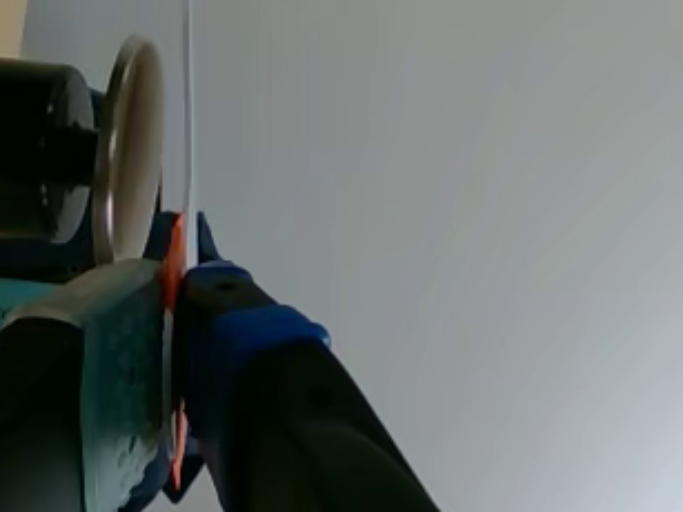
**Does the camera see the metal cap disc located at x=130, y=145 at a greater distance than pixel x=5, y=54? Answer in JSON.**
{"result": false}

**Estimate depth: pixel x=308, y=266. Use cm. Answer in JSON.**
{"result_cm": 117.2}

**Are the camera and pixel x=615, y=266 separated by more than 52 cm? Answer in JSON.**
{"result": true}

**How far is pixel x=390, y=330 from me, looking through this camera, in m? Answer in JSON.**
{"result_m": 1.218}

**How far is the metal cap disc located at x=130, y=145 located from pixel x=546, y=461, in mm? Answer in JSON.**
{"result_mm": 1263}

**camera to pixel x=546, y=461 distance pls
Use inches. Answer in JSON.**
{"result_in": 52.3}

